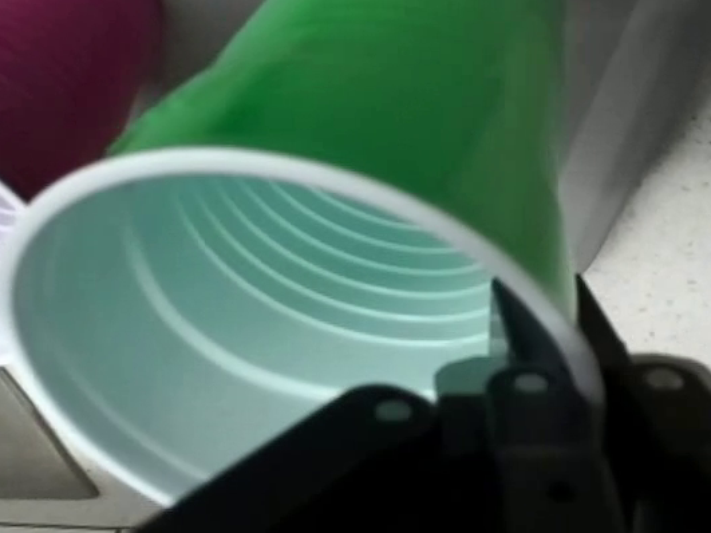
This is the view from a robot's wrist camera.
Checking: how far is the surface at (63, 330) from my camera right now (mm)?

167 mm

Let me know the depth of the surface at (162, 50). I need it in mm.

334 mm

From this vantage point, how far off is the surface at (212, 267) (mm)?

199 mm

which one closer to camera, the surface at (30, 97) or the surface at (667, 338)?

the surface at (30, 97)

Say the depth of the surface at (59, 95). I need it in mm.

255 mm

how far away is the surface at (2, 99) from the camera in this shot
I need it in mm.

236 mm

